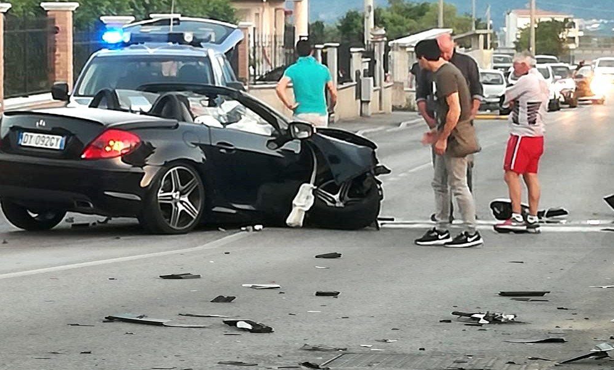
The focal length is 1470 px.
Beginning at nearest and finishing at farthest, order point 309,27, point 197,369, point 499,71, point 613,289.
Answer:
point 197,369 → point 613,289 → point 499,71 → point 309,27

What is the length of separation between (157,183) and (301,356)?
5.60 meters

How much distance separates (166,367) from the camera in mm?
7070

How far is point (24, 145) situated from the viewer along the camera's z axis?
1303 cm

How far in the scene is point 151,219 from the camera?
42.3ft

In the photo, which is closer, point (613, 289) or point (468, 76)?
point (613, 289)

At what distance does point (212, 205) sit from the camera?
13.5 m

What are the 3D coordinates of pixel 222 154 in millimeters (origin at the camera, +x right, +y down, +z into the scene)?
(-777, -282, 13493)

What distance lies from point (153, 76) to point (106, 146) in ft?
12.6

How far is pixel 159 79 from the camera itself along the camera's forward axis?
54.1 feet

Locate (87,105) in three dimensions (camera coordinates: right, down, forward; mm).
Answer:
(-2291, -829, 15374)

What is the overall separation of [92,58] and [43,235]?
386 centimetres

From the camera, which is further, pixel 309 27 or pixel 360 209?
pixel 309 27

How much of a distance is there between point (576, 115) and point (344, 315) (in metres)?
39.0

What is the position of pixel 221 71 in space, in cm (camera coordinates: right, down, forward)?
(-101, -134, 1730)

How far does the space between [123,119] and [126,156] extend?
449 millimetres

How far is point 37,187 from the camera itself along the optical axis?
42.1 feet

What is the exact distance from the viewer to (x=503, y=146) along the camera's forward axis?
29.2m

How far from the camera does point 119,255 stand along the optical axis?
11.7 m

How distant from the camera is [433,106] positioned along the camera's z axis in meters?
14.1

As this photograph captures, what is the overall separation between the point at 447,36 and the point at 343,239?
234 centimetres

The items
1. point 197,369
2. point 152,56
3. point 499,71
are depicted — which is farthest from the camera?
point 499,71

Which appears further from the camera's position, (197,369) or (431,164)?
(431,164)
